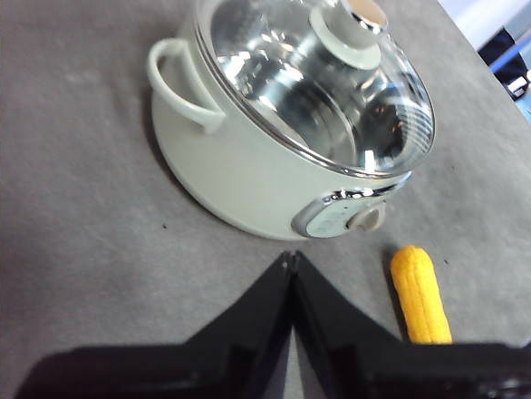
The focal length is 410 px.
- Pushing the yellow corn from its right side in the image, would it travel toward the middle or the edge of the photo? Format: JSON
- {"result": "the middle"}
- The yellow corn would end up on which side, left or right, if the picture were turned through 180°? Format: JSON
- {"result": "left"}
